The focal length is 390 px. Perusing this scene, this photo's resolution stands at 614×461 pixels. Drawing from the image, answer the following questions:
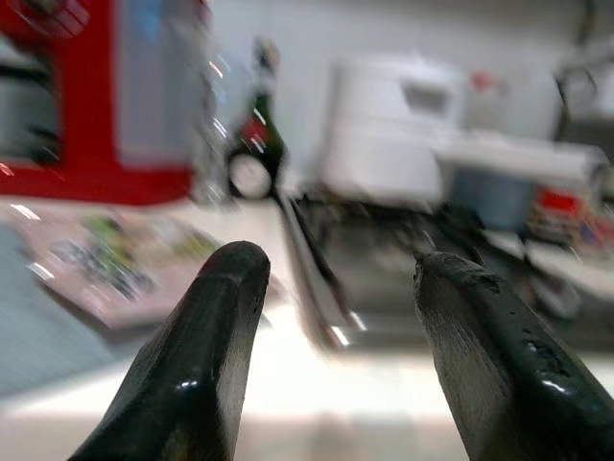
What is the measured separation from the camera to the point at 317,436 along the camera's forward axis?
18.4cm

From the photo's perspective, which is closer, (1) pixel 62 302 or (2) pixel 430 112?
(1) pixel 62 302

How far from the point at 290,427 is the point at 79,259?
0.561 ft

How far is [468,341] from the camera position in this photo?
0.238 ft

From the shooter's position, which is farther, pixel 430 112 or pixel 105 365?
pixel 430 112

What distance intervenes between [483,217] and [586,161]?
0.264 metres

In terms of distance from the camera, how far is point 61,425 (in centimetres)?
16.3

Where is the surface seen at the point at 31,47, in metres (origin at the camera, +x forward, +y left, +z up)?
(0.462, 0.331, 0.212)

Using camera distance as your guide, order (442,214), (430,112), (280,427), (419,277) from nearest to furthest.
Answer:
(419,277)
(280,427)
(430,112)
(442,214)

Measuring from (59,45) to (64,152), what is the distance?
0.402 ft

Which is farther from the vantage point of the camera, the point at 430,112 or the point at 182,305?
the point at 430,112

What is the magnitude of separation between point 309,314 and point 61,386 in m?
0.152

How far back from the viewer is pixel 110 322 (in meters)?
0.207

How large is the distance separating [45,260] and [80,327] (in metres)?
0.066

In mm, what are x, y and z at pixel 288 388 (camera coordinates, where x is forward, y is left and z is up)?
(194, 9, -83)

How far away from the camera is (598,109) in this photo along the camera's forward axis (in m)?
0.687

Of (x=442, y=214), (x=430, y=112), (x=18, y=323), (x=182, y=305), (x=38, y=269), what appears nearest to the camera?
(x=182, y=305)

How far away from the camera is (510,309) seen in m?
0.067

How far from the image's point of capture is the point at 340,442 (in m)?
0.186

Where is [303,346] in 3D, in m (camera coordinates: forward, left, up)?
(0.233, 0.002, -0.074)

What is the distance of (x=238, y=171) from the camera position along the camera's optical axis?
0.615 meters

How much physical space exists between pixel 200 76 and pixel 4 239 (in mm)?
360

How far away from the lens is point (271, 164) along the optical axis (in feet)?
2.054
